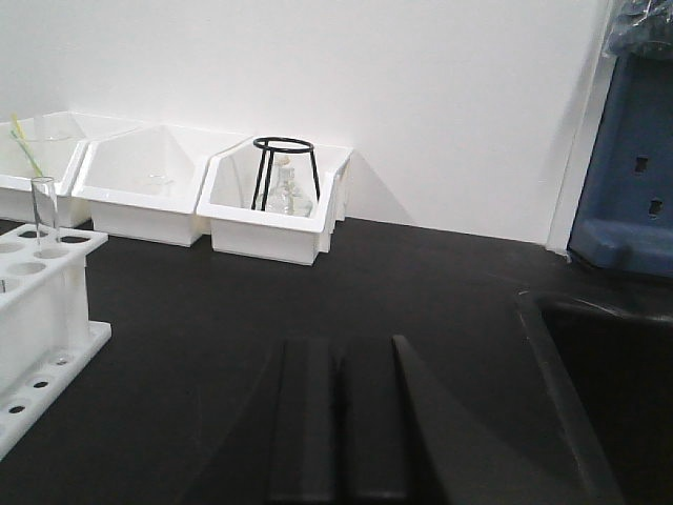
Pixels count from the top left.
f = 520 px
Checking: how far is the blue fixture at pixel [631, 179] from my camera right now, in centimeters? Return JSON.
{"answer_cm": 73.5}
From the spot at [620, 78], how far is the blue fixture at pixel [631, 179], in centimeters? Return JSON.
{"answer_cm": 14.0}
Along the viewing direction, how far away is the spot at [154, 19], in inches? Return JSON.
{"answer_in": 31.0}
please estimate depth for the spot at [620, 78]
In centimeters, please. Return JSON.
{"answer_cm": 69.7}
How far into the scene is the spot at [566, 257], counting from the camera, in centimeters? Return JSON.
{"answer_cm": 76.5}
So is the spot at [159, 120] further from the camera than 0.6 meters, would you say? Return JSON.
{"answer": true}
